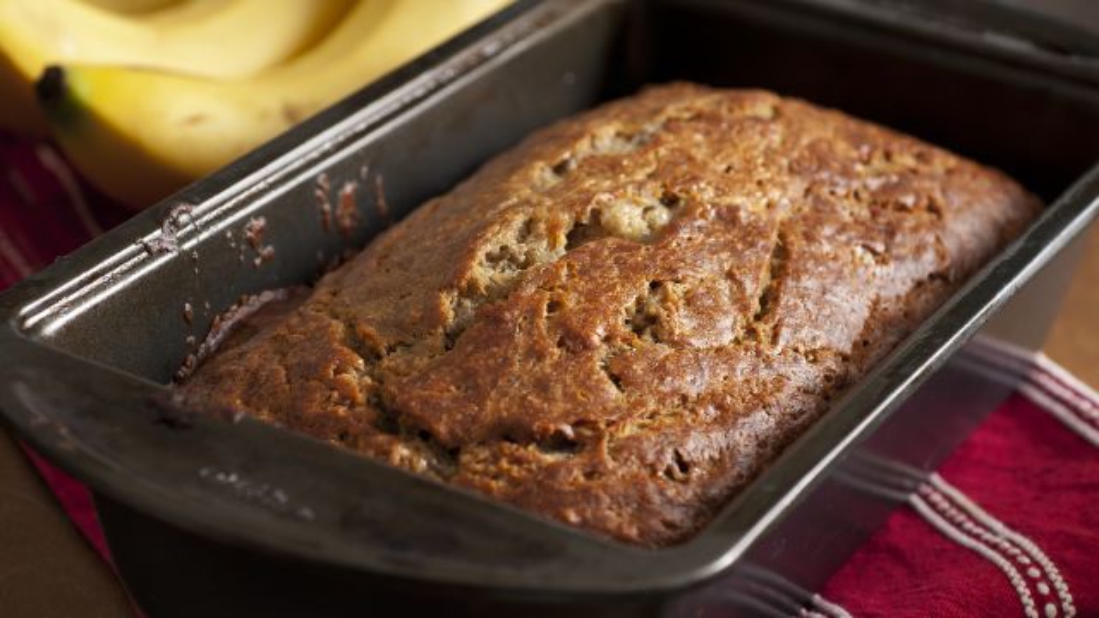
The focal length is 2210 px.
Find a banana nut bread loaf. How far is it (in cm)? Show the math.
Location: (627, 304)
Opposite edges: (188, 400), (1026, 194)
Span in pixels = √((1026 - 188)² + (400 - 194)²) = 863 px
True span ≈ 18.5 cm
Distance from the camera = focal length · true span / span in pixels = 2210 · 18.5 / 863 = 47.4 cm
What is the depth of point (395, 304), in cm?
47.8
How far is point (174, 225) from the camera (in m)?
0.479
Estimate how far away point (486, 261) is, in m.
0.482
